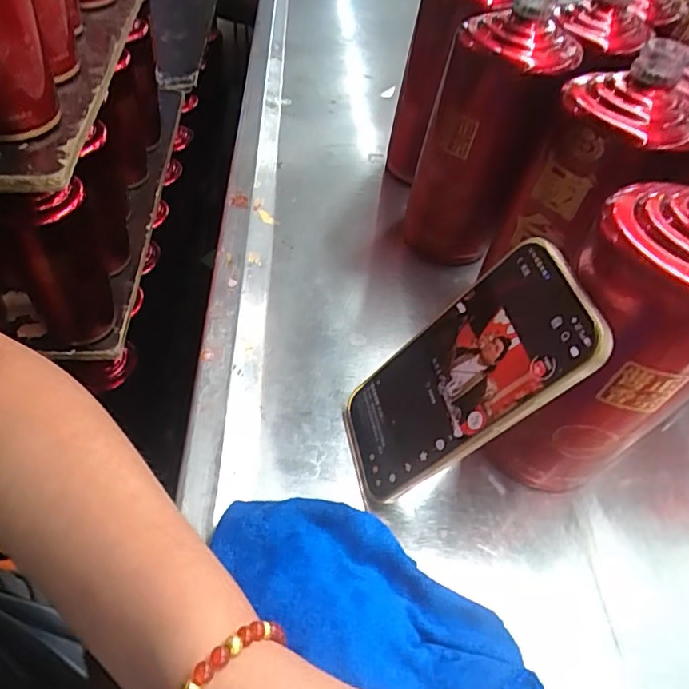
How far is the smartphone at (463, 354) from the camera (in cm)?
29.8
